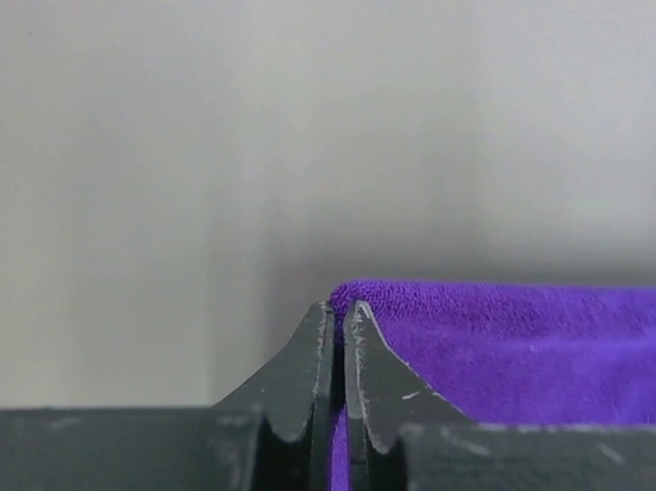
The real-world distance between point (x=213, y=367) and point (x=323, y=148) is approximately 9 cm.
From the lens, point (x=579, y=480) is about 3 cm away.
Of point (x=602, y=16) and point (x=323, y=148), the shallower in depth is point (x=323, y=148).
